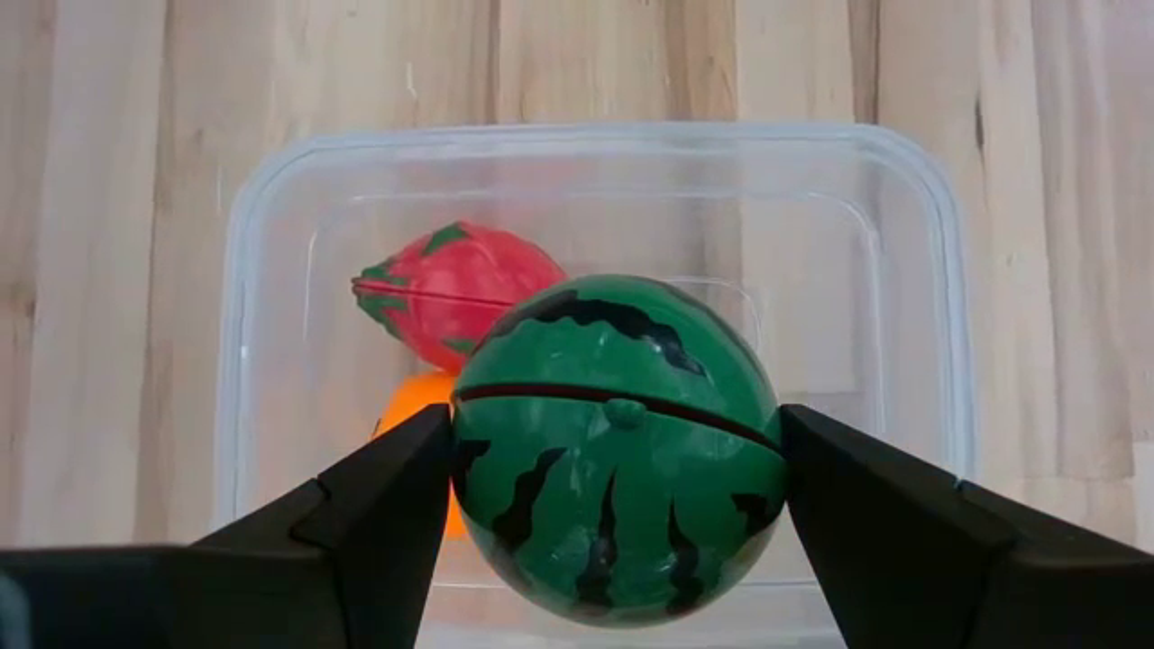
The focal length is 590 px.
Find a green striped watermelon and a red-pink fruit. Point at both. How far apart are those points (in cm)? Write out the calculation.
Green striped watermelon: pixel (615, 447), depth ≈ 8.2 cm
Red-pink fruit: pixel (451, 287), depth ≈ 16.8 cm
Offset across the image ≈ 5.0 cm
Depth offset = 16.8 - 8.2 = 8.6 cm
Distance = √(offset across the image² + depth offset²) = √(5.0² + 8.6²) = 9.9 cm
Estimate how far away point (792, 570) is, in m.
0.211
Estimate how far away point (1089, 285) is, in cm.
21.5
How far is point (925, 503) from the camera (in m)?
0.070
